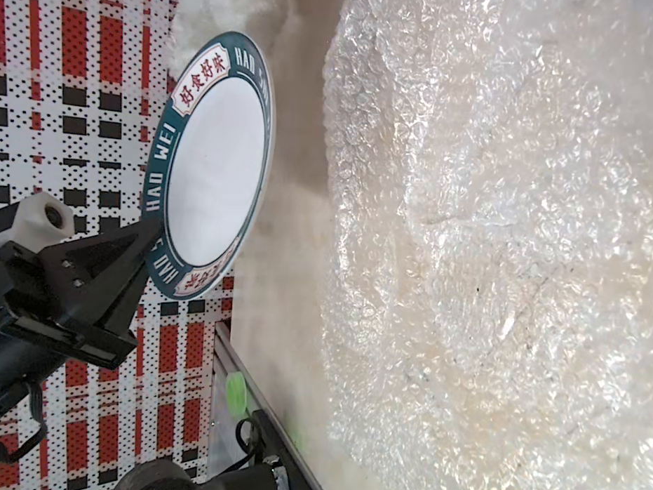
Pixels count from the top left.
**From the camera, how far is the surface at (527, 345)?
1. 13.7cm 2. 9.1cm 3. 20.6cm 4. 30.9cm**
3.

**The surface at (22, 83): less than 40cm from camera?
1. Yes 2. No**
2.

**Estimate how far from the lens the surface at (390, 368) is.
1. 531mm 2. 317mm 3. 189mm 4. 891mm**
2.

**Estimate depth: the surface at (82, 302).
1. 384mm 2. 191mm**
1.

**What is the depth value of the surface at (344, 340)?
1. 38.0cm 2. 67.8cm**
1.

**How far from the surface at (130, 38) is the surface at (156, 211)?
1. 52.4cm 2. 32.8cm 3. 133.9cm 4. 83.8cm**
2.

